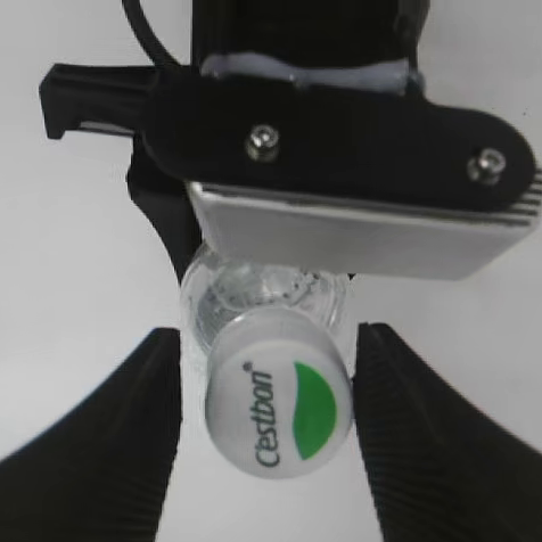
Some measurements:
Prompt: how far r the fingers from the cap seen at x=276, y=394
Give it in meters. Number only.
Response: 0.009

